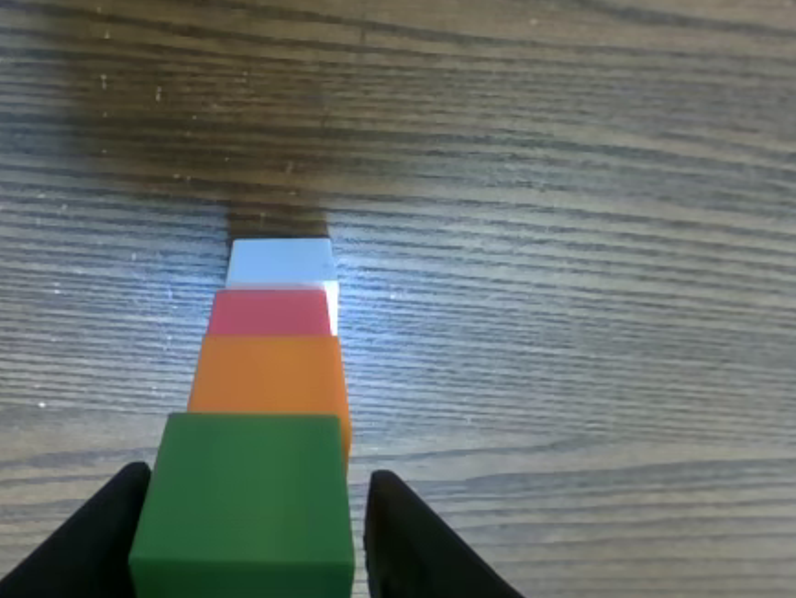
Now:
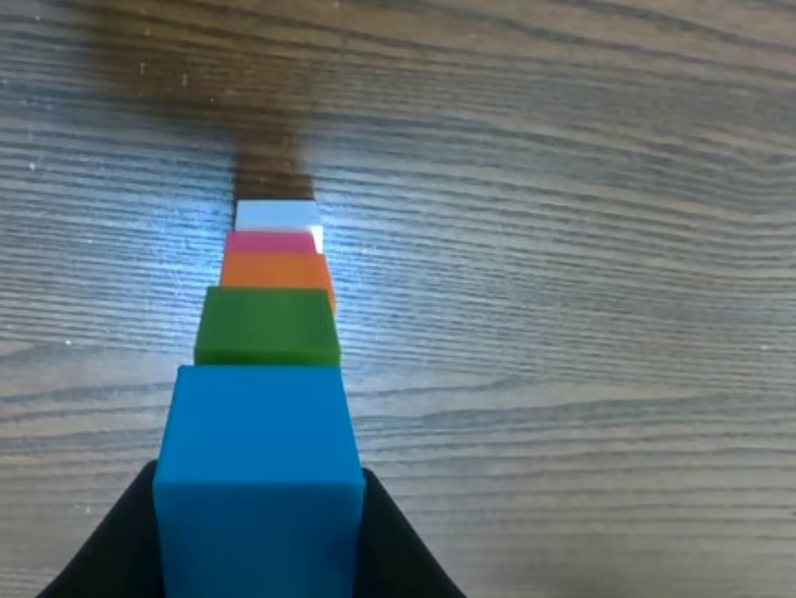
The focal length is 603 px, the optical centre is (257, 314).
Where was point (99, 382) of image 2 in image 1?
[82, 447]
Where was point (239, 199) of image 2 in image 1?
[234, 238]
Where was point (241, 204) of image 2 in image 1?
[236, 244]
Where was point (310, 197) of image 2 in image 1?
[324, 233]
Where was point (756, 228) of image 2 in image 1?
out of view
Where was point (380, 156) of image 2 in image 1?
[412, 181]
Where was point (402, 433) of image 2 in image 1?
[441, 499]
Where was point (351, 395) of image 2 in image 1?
[378, 458]
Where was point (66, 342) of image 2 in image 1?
[40, 404]
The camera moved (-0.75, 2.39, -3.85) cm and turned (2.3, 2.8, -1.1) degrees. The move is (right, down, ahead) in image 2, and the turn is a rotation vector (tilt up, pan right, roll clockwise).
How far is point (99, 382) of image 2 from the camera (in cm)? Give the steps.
Match in image 1: (82, 447)
Lens distortion: small
Without the rotation = (82, 447) rotated by (-2.3, -2.8, 1.1) degrees = (45, 471)
Disparity in y = 471 - 382 = 89 px
Pixels from centre = 471 - 314 = 157 px
Depth = (focal length × move down - pixels from centre × move ahead) / disparity = (603 × 2.39 - 157 × (-3.85)) / 89 = (1441.17 - (-604.45)) / 89 = 2045.62 / 89 = 23.0 cm
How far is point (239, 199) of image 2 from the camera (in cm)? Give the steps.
Match in image 1: (234, 238)
Lens distortion: small
Without the rotation = (234, 238) rotated by (-2.3, -2.8, 1.1) degrees = (206, 262)
Disparity in y = 262 - 199 = 63 px
Pixels from centre = 262 - 314 = -52 px
Depth = (focal length × move down - pixels from centre × move ahead) / disparity = (603 × 2.39 - (-52) × (-3.85)) / 63 = (1441.17 - 200.2) / 63 = 1240.97 / 63 = 19.7 cm
